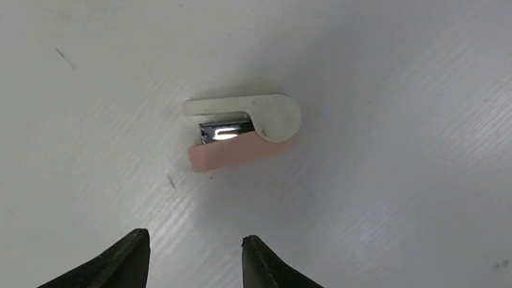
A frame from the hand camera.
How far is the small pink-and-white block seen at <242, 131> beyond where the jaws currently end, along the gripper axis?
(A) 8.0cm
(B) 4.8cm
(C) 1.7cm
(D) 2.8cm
A
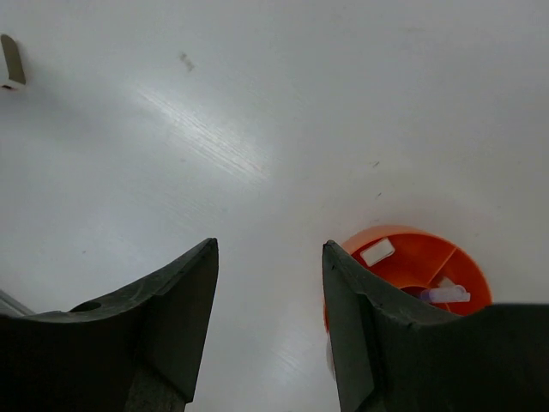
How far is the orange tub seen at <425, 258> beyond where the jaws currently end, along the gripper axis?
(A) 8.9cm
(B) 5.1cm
A
